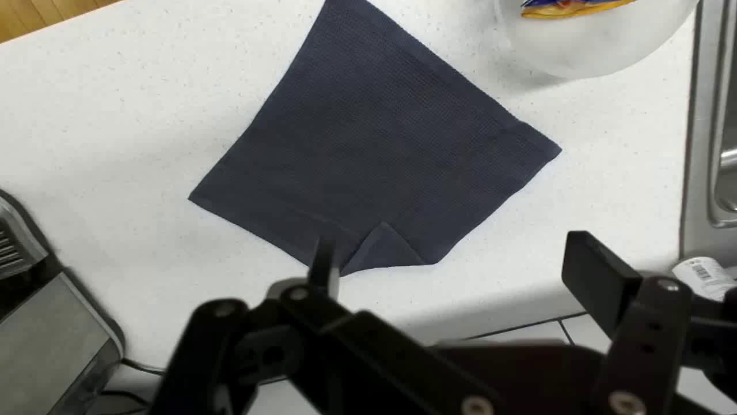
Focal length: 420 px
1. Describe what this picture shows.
A dark cloth is spread on a white speckled counter beside a metal sink, with black gripper parts in the foreground.
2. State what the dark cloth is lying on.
The dark cloth is lying on a white speckled countertop.
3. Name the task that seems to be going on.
Folding or unfolding a cloth
4. Give the depth of point [677, 148] relative to the camera.
56.2 centimeters
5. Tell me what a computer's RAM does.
Temporarily holds data in use
6. Tell me how far into the scene the counter located at [115, 115] sits, measured from the camera.
52.4 centimeters
